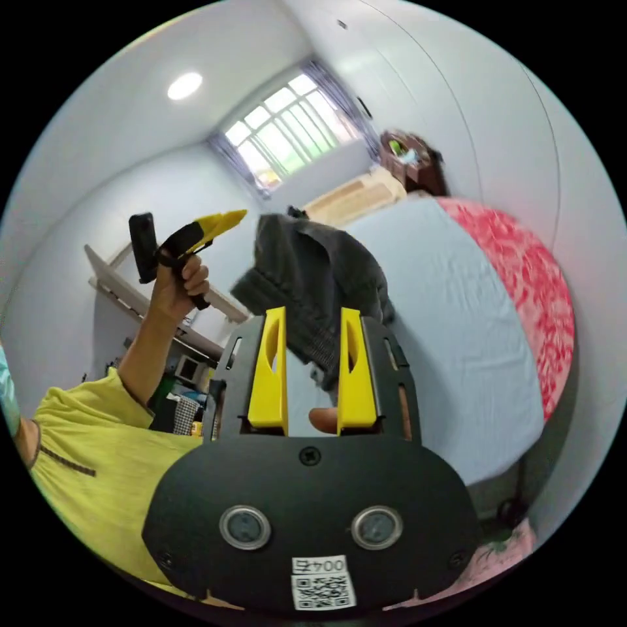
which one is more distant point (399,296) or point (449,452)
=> point (399,296)
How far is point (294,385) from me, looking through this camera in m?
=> 1.060 meters
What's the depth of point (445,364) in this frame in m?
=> 0.664 meters
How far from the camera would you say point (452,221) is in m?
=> 1.027 meters
